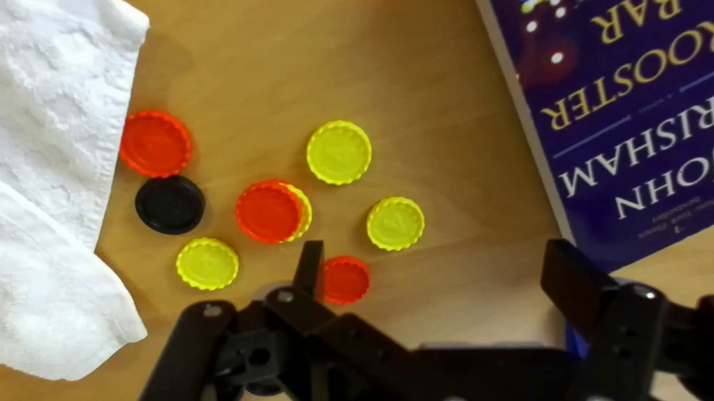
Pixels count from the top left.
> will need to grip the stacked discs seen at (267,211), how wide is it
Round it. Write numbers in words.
Four centimetres
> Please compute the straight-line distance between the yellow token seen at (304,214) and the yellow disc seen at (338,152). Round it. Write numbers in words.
Four centimetres
